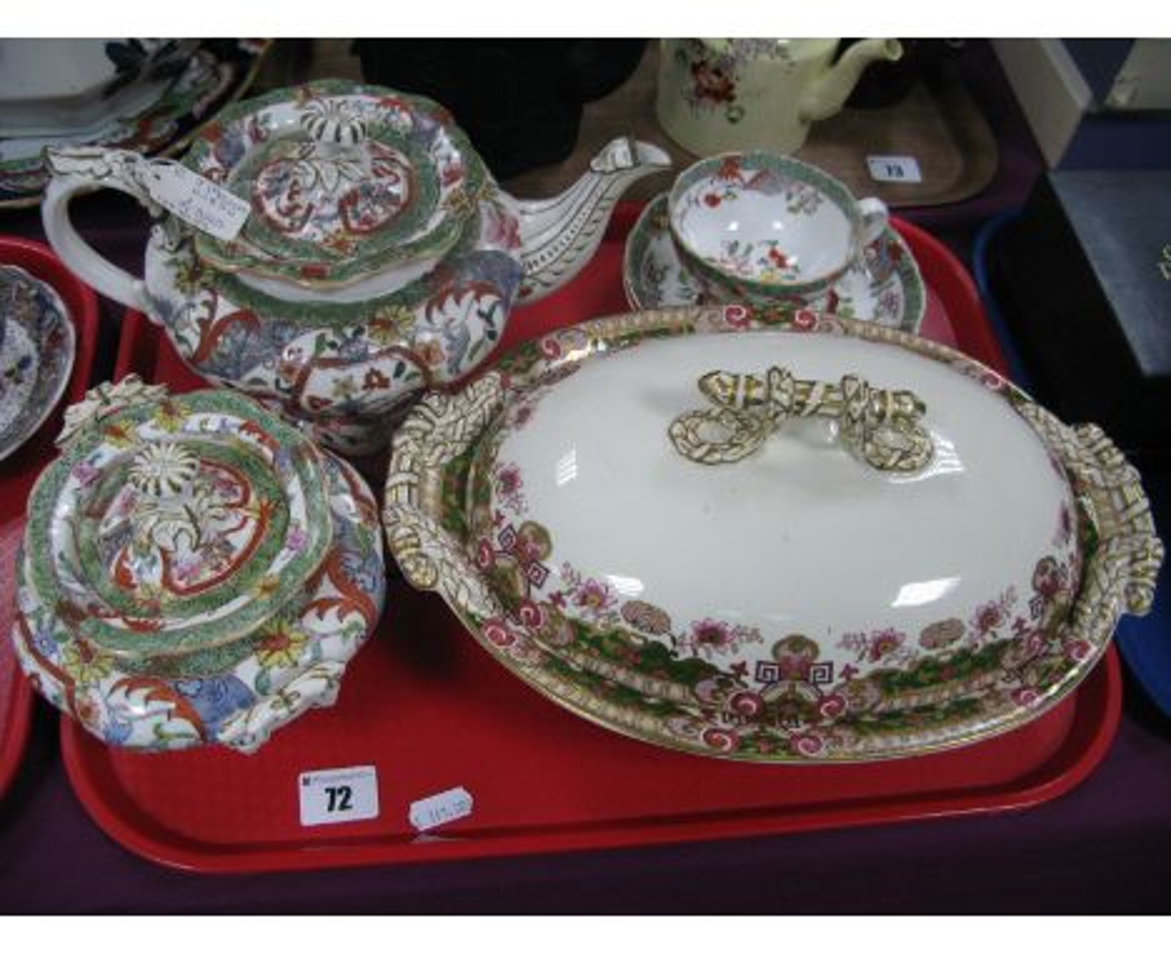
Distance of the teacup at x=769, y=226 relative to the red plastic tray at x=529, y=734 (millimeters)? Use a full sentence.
In the real scene, the red plastic tray at x=529, y=734 and the teacup at x=769, y=226 are separated by 309 mm, point to point.

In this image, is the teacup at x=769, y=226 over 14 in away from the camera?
Yes.

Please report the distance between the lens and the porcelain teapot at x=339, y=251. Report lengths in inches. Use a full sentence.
The distance from the camera to the porcelain teapot at x=339, y=251 is 24.5 in.

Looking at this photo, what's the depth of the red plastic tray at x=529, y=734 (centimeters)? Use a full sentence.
Measured from the camera, the red plastic tray at x=529, y=734 is 68.0 cm away.

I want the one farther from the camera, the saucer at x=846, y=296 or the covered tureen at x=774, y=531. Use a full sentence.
Of the pair the saucer at x=846, y=296 and the covered tureen at x=774, y=531, the one farther out is the saucer.

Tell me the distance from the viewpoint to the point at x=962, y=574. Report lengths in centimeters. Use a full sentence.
Seen from the camera, the point at x=962, y=574 lies at a depth of 59.8 cm.

